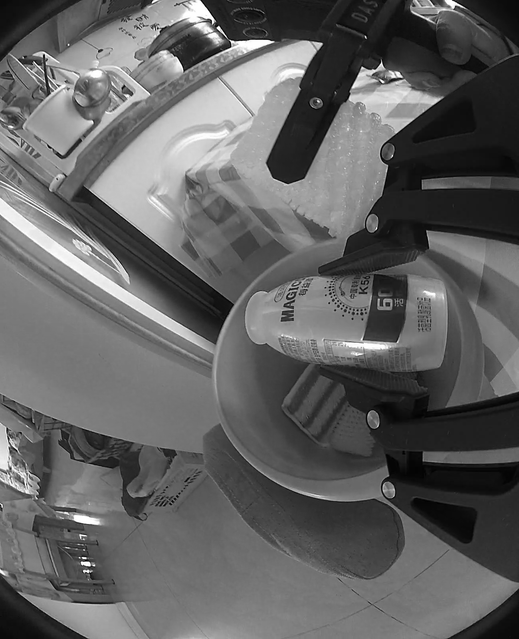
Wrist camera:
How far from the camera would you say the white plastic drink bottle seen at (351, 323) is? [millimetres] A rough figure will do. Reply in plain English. The depth of the white plastic drink bottle seen at (351, 323) is 88 mm.
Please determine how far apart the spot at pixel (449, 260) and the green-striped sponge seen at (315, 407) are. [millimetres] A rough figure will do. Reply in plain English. Measured point to point, the spot at pixel (449, 260) and the green-striped sponge seen at (315, 407) are 224 mm apart.
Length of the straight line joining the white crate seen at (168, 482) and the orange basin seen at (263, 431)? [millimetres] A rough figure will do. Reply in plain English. The real-world distance between the white crate seen at (168, 482) and the orange basin seen at (263, 431) is approximately 708 mm.
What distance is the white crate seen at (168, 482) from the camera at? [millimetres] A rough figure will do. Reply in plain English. The z-distance from the camera to the white crate seen at (168, 482) is 647 mm.
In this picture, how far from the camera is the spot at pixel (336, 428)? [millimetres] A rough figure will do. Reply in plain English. The distance from the camera to the spot at pixel (336, 428) is 291 mm.
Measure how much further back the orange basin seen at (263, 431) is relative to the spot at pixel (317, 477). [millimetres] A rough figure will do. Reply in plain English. Along the optical axis, the orange basin seen at (263, 431) is offset behind the spot at pixel (317, 477) by 85 mm.
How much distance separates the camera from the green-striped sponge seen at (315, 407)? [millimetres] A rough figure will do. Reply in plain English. From the lens, the green-striped sponge seen at (315, 407) is about 288 mm away.
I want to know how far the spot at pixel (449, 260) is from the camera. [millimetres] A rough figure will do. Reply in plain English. The spot at pixel (449, 260) sits 146 mm from the camera.
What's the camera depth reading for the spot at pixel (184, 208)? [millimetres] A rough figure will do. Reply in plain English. From the viewpoint of this photo, the spot at pixel (184, 208) is 480 mm away.
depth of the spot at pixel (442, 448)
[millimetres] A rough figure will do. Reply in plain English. The spot at pixel (442, 448) appears at a camera distance of 43 mm.
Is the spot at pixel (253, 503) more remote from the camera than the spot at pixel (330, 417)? No.
